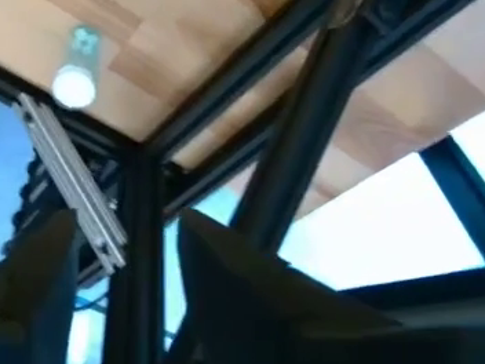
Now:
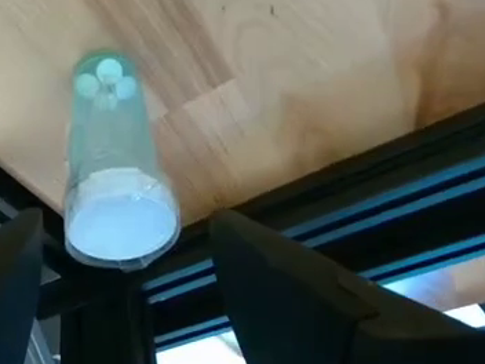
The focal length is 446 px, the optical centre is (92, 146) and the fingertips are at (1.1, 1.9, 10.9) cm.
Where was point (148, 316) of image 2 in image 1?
[159, 184]
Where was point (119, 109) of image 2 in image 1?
[93, 52]
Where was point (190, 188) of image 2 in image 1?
[158, 88]
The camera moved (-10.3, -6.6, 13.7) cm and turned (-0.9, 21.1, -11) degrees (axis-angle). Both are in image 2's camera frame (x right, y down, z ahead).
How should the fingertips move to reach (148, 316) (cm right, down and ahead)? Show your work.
Same point in image 1: (159, 184)
Lens distortion: small
Without the rotation = (159, 184) rotated by (0.9, -21.1, 11) degrees = (-14, 174)
Shift in x = -14 - 148 = -162 px
Pixels from centre = -14 - 92 = -106 px
Depth = (focal length · move right - pixels from centre · move ahead) / shift = (446 · (-10.3) - (-106) · 13.7) / (-162) = (-4593.8 - (-1452.2)) / (-162) = -3141.6 / (-162) = 19.4 cm
Right of the camera = (x - centre x) · depth / focal length = (148 - 92) · 19.4 / 446 = 2.4 cm
Down from the camera = (y - centre y) · depth / focal length = (316 - 146) · 19.4 / 446 = 7.4 cm
Offset = (right, down, depth) - fingertips = (2.4, 7.4, 19.4) - (1.1, 1.9, 10.9) = (1.3, 5.5, 8.5) cm
Between the fingers? no
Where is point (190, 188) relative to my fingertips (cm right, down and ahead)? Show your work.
Same point in image 1: (158, 88)
Lens distortion: small
Without the rotation = (158, 88) rotated by (0.9, -21.1, 11) degrees = (3, 78)
Shift in x = 3 - 190 = -187 px
Pixels from centre = 3 - 92 = -89 px
Depth = (focal length · move right - pixels from centre · move ahead) / shift = (446 · (-10.3) - (-89) · 13.7) / (-187) = (-4593.8 - (-1219.3)) / (-187) = -3374.5 / (-187) = 18.0 cm
Right of the camera = (x - centre x) · depth / focal length = (190 - 92) · 18.0 / 446 = 4.0 cm
Down from the camera = (y - centre y) · depth / focal length = (188 - 146) · 18.0 / 446 = 1.7 cm
Offset = (right, down, depth) - fingertips = (4.0, 1.7, 18.0) - (1.1, 1.9, 10.9) = (2.9, -0.2, 7.1) cm
Between the fingers? no
